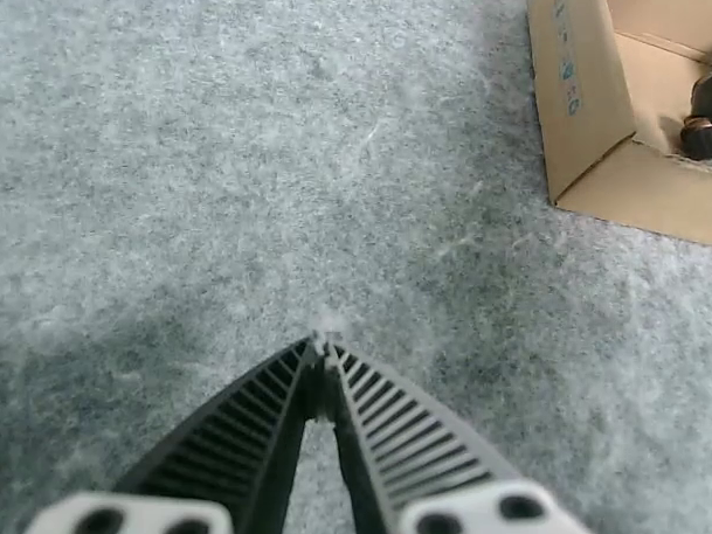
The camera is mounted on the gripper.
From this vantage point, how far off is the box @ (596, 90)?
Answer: It's roughly 9.0 in from the lens.
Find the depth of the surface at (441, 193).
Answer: Around 9.2 in.
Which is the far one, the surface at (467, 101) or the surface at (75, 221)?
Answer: The surface at (467, 101) is the farther one.
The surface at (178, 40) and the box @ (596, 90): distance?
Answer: Straight line: 7.2 in.
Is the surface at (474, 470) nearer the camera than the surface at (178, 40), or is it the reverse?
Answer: The surface at (474, 470) is in front.
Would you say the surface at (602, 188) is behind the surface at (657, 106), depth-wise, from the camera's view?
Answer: No
